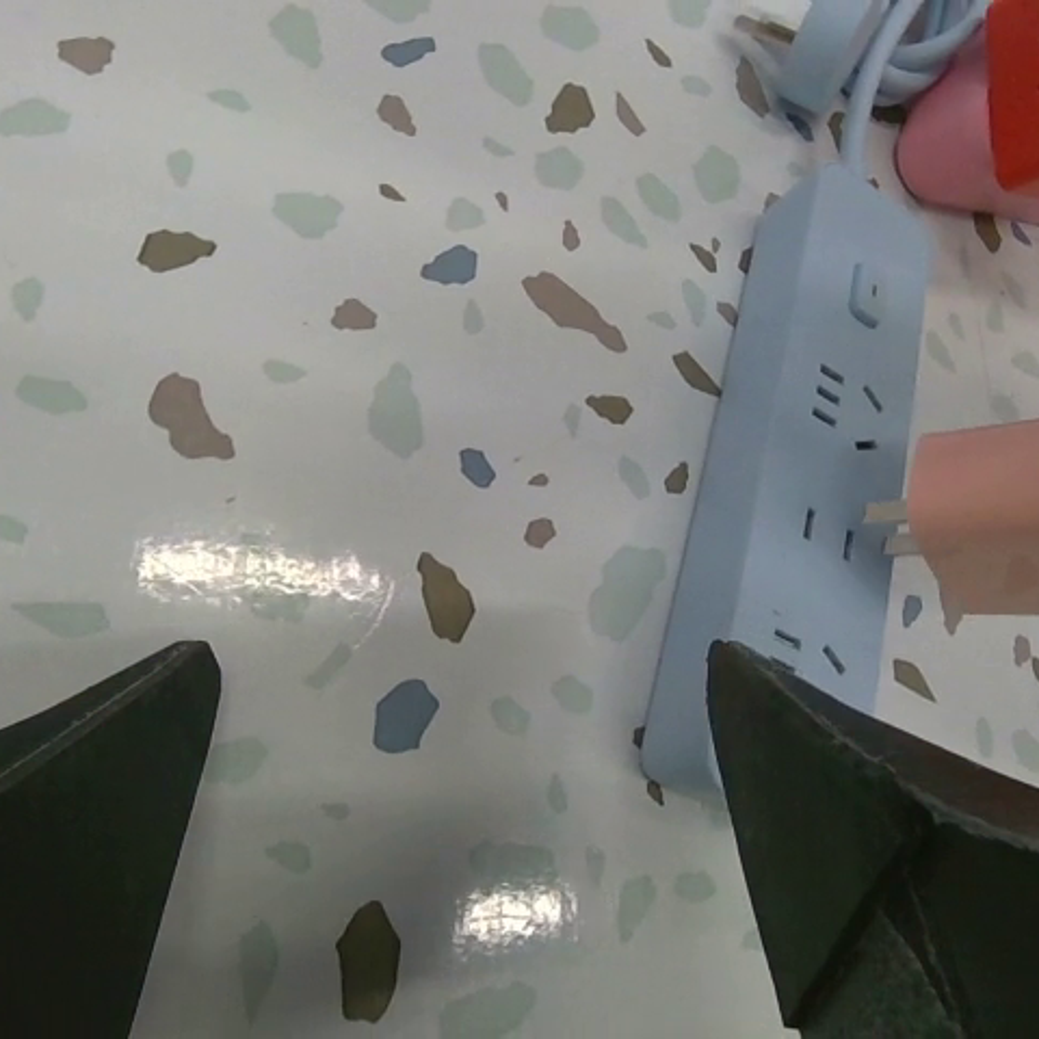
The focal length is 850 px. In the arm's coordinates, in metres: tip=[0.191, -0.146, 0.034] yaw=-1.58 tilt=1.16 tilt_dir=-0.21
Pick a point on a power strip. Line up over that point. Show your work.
Power strip: at (782, 572)
Going straight down, the gripper lands at: (406, 678)
Offset right in the picture: about 0.077 m
Offset up in the picture: about 0.025 m
Picture right, in the arm's axes = (cos(yaw), sin(yaw)) = (cos(-1.58), sin(-1.58)) = (-0.009, -1.000)
Picture up, in the arm's axes = (-sin(yaw), cos(yaw)) = (1.000, -0.009)
Move = offset right * picture right + offset up * picture up = 0.077 * (-0.009, -1.000) + 0.025 * (1.000, -0.009) = (0.024, -0.077) m
New position = tip + move = (0.191, -0.146) + (0.024, -0.077) = (0.215, -0.223) m
Distance to move = sqrt(0.024^2 + (-0.077)^2) = 0.081 m
Lined up before the move (within 0.02 m)? 0.081 >= 0.02, so no
